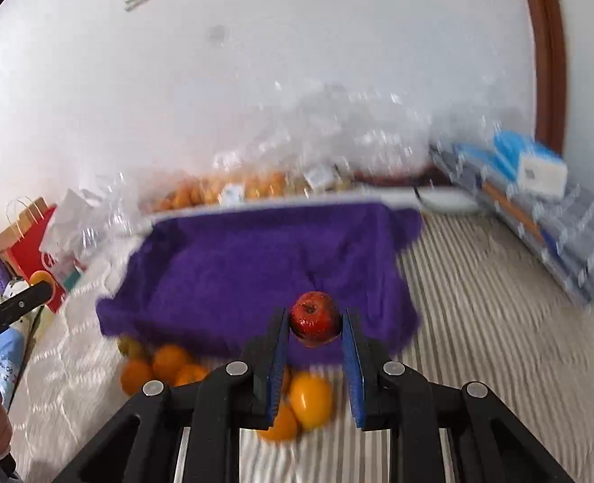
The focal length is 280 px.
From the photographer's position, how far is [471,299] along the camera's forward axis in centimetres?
22.9

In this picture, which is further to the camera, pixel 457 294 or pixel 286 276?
pixel 286 276

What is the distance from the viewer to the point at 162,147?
21.33 inches

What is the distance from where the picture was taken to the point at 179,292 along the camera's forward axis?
32.5cm

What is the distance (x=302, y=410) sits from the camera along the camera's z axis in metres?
0.166

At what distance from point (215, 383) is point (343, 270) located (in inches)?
9.28

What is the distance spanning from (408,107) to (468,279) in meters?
0.288

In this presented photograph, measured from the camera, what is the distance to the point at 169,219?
0.418 m

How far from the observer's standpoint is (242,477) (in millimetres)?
145

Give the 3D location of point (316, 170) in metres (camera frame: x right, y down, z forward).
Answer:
(0.030, -0.112, 0.426)

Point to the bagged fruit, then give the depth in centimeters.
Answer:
(229, 191), 47.6 centimeters

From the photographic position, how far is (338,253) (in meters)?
0.312

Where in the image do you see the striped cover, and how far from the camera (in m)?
[510,344], 0.177 m

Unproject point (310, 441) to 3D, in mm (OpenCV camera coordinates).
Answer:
(7, 147, 164)

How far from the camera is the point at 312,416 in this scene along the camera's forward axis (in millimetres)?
164

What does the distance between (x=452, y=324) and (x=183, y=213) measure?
0.409 m

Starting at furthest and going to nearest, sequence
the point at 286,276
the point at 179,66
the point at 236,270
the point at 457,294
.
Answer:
the point at 179,66 → the point at 236,270 → the point at 286,276 → the point at 457,294

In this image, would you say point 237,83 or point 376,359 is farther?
point 237,83

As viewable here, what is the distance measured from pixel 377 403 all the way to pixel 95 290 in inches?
19.40
